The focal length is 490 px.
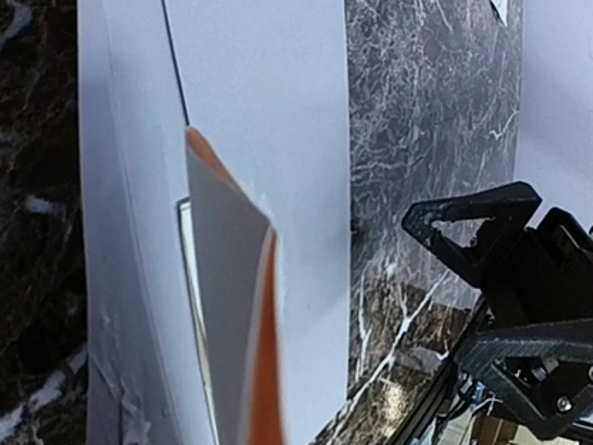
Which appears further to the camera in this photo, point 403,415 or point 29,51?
point 403,415

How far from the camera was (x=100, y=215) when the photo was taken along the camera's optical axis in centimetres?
11.0

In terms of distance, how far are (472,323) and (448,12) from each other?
0.384 meters

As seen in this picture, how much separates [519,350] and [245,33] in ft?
0.488

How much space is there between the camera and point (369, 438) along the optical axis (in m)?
0.317

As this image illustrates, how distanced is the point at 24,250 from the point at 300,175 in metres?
0.105

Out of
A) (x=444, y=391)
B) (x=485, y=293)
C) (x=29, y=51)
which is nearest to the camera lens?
(x=29, y=51)

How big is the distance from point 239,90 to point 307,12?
0.157 feet

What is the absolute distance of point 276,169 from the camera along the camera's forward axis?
0.541 ft

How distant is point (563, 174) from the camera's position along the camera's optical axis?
64.1 cm

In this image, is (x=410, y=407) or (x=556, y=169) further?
(x=556, y=169)

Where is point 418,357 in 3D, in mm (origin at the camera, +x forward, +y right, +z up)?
(381, 101, -109)

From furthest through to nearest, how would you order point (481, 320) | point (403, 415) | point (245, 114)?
point (481, 320)
point (403, 415)
point (245, 114)

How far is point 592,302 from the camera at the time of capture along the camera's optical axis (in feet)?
0.651

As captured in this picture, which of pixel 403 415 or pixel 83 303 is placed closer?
pixel 83 303

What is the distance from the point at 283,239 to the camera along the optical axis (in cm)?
17.7

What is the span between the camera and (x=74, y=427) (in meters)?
0.112

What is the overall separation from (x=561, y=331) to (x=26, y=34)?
0.650 ft

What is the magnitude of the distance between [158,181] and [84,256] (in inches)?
1.10

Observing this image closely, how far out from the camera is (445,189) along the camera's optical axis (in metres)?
0.352

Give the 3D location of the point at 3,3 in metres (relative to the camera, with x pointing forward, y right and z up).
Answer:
(0.079, -0.058, 0.045)

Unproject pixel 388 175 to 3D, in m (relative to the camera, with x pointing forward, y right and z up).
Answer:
(0.253, 0.048, 0.025)

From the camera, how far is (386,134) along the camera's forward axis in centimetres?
24.1
